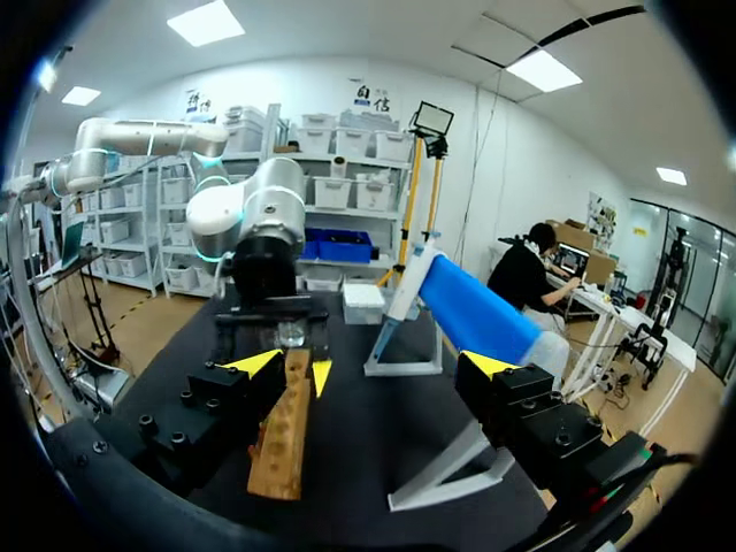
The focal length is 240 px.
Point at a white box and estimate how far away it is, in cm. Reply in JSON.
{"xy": [330, 190], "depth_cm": 170.9}
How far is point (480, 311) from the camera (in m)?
0.21
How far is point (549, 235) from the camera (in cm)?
135.5
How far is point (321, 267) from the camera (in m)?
2.27
